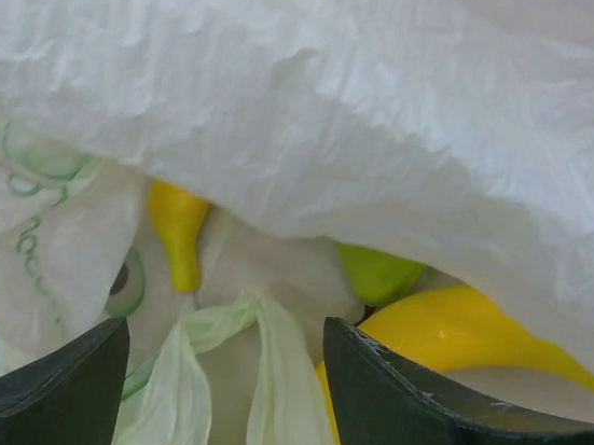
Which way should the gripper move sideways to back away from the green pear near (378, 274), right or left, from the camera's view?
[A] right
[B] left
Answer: [B]
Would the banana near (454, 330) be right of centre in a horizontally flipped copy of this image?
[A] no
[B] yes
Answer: [A]
